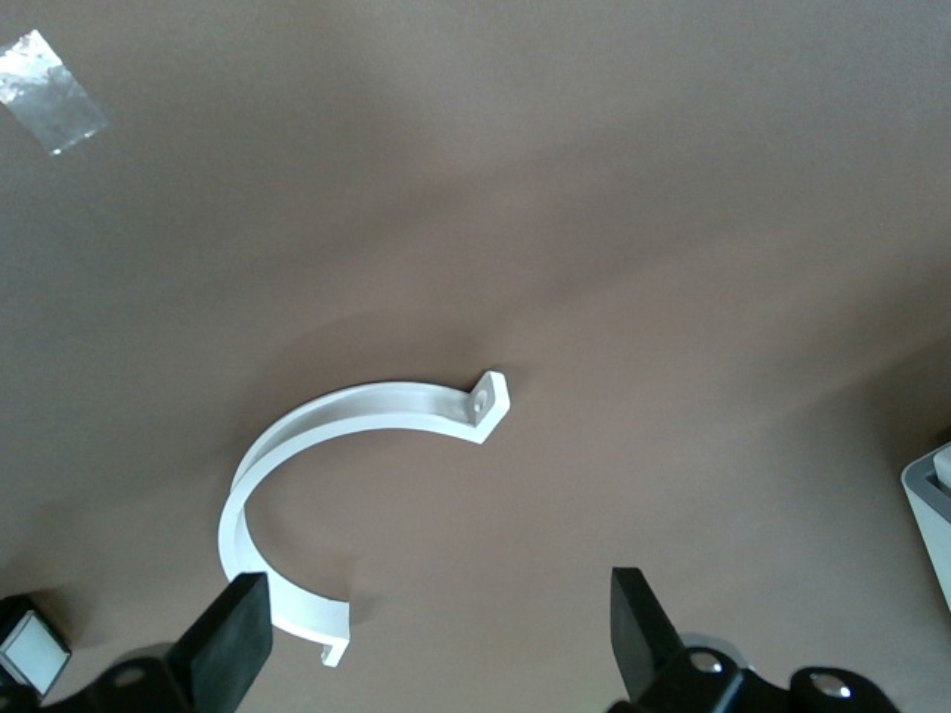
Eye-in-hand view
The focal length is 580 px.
> Looking through the gripper camera, what's the vertical distance between the gripper's aim line and the white curved bracket at pixel x=320, y=431 in meters?
That's 0.027 metres up, gripper frame.
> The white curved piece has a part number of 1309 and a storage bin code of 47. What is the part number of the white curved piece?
It is 1309.
> fingertips to the white curved bracket at pixel x=320, y=431, forward component along the approach axis only in meters?
Roughly 0.080 metres.
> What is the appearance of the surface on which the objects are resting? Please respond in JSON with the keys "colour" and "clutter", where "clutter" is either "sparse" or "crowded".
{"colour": "greyish brown", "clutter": "sparse"}
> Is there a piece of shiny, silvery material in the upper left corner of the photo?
Yes, there is.
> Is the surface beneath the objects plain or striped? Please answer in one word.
Plain
